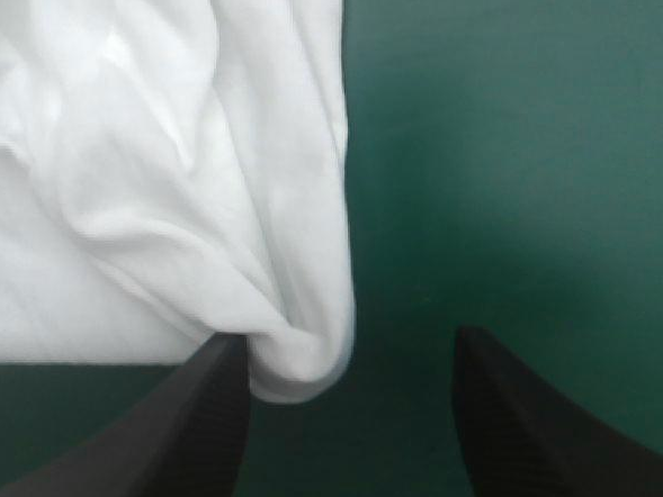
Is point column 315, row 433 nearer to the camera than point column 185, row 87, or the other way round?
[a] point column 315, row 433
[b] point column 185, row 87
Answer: [b] point column 185, row 87
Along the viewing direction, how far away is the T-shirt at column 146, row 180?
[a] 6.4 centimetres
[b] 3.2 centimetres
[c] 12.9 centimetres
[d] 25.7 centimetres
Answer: [c] 12.9 centimetres
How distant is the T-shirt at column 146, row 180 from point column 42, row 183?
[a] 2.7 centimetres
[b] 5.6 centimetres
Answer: [a] 2.7 centimetres
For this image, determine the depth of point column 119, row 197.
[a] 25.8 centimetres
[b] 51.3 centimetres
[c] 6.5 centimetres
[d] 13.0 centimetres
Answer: [d] 13.0 centimetres
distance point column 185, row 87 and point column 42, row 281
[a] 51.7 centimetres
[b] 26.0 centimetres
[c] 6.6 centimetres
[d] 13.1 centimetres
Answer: [c] 6.6 centimetres
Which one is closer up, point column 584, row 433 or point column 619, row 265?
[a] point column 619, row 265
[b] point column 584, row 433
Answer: [b] point column 584, row 433
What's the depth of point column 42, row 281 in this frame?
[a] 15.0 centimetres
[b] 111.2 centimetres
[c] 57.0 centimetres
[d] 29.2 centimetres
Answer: [a] 15.0 centimetres
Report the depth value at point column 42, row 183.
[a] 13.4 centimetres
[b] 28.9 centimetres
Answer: [a] 13.4 centimetres
